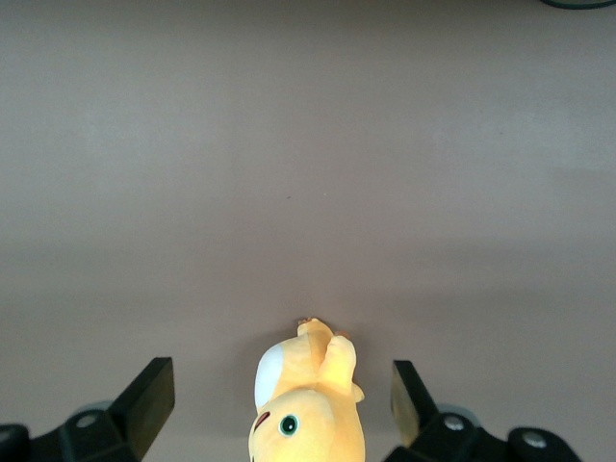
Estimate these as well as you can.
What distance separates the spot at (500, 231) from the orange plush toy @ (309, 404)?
Somewhere around 13.8 inches.
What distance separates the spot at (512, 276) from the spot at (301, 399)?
Somewhere around 13.6 inches.
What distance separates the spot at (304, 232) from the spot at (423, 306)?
Somewhere around 8.0 inches.
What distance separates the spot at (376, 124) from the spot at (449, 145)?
Somewhere around 4.2 inches.
